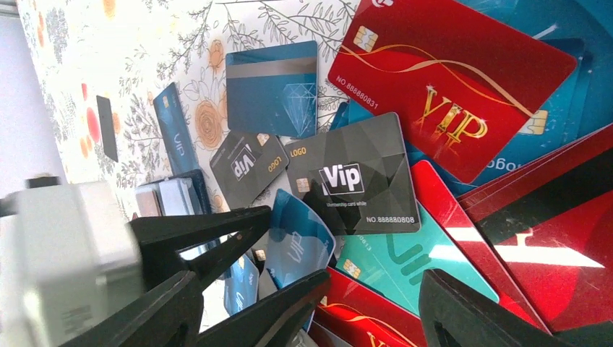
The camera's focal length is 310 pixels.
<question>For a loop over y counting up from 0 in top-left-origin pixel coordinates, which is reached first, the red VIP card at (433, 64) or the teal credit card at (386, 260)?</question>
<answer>The red VIP card.</answer>
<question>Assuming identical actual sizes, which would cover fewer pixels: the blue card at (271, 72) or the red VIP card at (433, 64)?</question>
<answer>The blue card.</answer>
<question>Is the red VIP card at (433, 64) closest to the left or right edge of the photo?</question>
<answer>Right.</answer>
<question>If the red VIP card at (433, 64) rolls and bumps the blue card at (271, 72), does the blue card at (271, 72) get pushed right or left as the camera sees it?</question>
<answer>Left.</answer>
